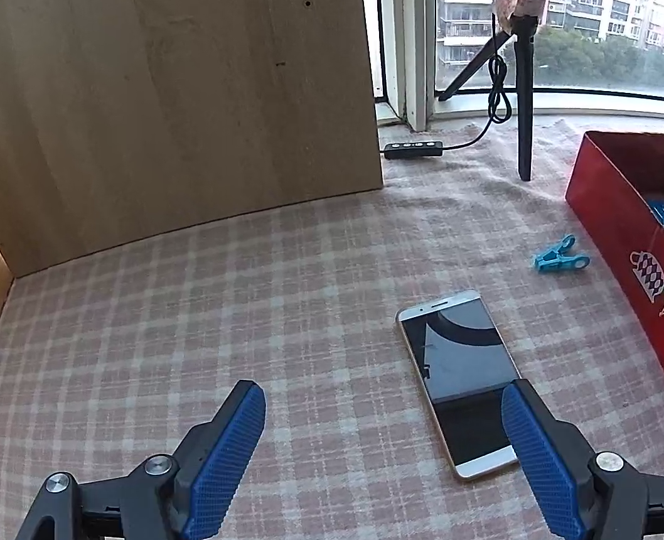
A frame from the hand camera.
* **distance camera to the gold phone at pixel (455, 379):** 0.256 m
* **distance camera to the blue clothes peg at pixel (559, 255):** 0.318 m
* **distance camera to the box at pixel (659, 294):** 0.225 m
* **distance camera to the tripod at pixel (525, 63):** 0.335 m
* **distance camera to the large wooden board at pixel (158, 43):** 0.297 m
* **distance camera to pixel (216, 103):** 0.342 m
